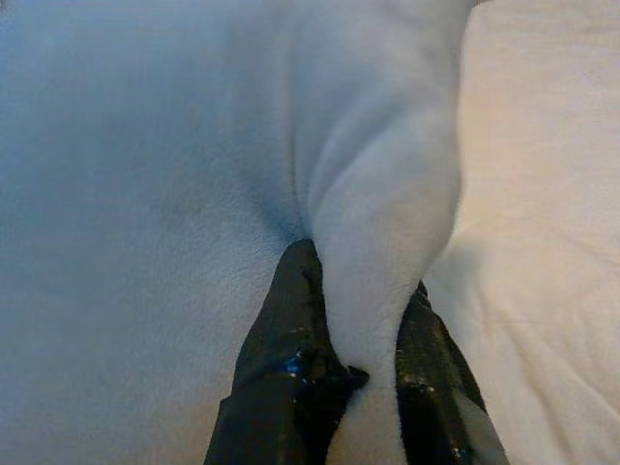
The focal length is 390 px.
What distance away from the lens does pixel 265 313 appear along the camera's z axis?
0.07m

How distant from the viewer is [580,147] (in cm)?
45.7

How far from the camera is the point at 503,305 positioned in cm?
32.4

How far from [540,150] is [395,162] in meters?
0.49

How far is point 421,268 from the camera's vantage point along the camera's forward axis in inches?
2.68

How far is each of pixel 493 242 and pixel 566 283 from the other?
74mm

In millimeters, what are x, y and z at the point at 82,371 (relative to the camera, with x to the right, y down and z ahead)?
(-56, 35, 98)

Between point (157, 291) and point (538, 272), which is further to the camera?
point (538, 272)

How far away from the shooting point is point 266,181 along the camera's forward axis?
101mm

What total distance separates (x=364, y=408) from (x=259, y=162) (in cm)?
6.5

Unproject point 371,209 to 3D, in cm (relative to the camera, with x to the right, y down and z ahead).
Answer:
(1.1, -0.4, 7.0)

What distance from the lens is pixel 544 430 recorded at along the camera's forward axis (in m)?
0.26

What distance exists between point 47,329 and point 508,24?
106.4cm

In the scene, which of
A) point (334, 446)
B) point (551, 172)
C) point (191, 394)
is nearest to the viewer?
point (334, 446)

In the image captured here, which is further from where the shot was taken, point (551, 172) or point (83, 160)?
point (551, 172)

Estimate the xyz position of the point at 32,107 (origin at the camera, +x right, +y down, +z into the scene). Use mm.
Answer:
(-82, -37, 116)

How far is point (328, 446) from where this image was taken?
2.40 inches

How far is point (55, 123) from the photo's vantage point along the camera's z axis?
0.376 feet

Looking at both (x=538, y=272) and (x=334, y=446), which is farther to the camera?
(x=538, y=272)

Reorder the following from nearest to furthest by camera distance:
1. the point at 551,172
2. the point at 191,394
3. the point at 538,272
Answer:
the point at 191,394, the point at 538,272, the point at 551,172

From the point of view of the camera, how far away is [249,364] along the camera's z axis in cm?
6.3
